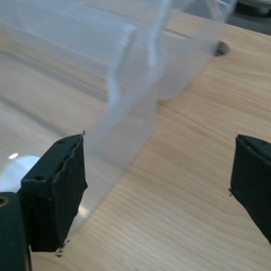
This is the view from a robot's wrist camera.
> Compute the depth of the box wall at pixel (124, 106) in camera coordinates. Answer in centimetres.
About 17.9 centimetres.
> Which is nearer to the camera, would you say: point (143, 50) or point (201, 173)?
Point (143, 50).
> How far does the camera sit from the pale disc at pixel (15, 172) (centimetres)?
About 25.3 centimetres.
